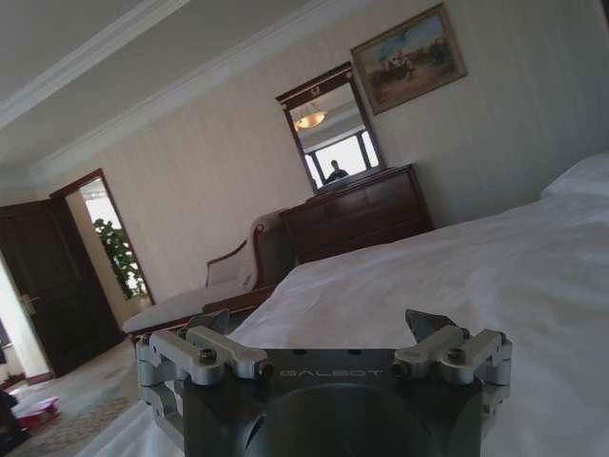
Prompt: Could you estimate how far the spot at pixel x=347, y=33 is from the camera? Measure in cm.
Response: approx. 323 cm

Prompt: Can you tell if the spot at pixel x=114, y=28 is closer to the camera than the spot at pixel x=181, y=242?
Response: yep

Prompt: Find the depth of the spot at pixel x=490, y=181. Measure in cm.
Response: approx. 309 cm

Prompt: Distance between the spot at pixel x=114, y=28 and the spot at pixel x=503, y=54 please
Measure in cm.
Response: approx. 301 cm

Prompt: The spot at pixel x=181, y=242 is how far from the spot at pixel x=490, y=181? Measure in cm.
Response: approx. 316 cm

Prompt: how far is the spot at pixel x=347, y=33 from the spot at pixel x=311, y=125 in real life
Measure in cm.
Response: approx. 83 cm

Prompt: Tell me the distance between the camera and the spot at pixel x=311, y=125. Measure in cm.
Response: approx. 344 cm

